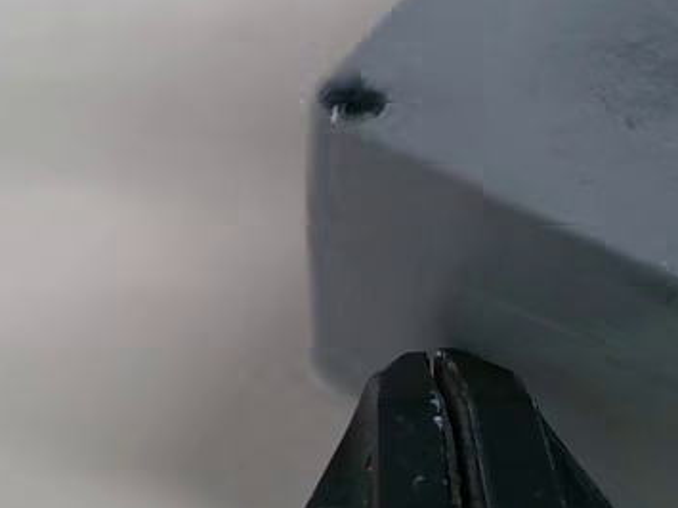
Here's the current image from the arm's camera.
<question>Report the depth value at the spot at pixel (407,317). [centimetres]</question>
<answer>9.2 cm.</answer>
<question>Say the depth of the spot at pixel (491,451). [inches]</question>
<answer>2.7 in.</answer>
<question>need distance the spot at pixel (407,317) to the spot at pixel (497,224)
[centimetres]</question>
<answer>2.2 cm.</answer>
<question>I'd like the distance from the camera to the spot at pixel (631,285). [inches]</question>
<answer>2.7 in.</answer>
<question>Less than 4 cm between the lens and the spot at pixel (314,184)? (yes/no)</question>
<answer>No.</answer>
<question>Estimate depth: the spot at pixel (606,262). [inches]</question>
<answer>2.7 in.</answer>
